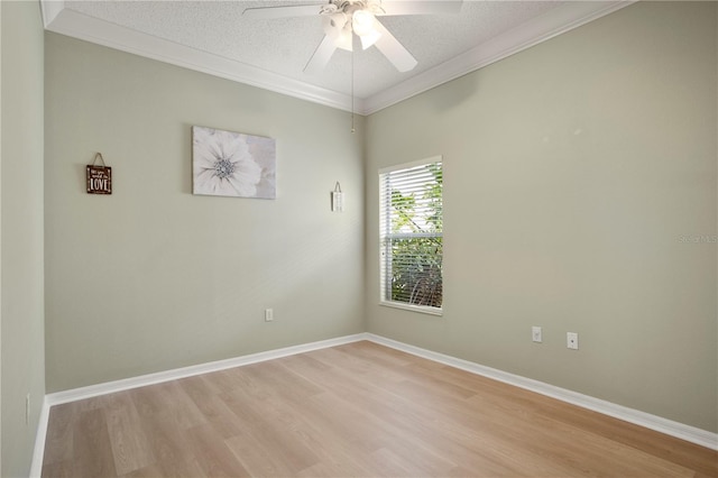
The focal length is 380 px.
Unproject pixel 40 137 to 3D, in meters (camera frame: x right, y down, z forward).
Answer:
(-2.03, -0.65, 2.43)

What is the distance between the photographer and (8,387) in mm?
1258

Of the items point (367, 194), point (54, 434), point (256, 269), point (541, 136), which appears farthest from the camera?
point (367, 194)

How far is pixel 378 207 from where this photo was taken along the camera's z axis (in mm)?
4305

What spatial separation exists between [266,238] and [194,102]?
52.9 inches

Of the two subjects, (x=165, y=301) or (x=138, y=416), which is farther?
(x=165, y=301)

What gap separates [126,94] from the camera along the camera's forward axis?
2.96 metres

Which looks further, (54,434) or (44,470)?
(54,434)

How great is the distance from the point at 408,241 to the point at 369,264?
2.07ft

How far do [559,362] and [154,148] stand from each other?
3.51m

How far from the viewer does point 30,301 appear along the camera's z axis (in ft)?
6.06

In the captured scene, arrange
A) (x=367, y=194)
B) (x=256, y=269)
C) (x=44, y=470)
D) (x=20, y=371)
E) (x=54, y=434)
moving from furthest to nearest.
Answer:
(x=367, y=194)
(x=256, y=269)
(x=54, y=434)
(x=44, y=470)
(x=20, y=371)

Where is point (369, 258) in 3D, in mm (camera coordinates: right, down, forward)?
(124, 228, 4438)

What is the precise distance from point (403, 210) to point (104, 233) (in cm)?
268

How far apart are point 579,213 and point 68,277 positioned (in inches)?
143

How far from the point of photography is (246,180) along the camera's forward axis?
11.7ft

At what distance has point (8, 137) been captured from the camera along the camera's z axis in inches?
52.1

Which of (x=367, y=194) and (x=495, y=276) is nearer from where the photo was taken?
(x=495, y=276)

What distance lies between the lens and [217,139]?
338cm

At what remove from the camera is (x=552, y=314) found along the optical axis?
279 cm

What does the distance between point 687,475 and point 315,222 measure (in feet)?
10.8

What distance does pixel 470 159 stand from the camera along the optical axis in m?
3.34

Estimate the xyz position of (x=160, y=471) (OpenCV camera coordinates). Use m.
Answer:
(-0.98, 1.15, 1.88)
